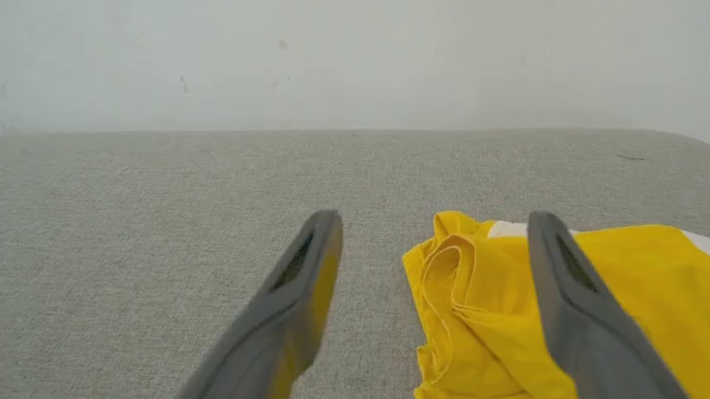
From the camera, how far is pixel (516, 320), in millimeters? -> Approx. 191mm.
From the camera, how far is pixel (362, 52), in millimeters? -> Approx. 547mm.
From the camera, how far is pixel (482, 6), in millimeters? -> Approx. 494mm.
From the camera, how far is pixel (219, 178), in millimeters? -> Approx. 385mm.
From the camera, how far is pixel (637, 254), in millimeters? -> Approx. 216mm.
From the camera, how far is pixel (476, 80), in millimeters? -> Approx. 542mm.
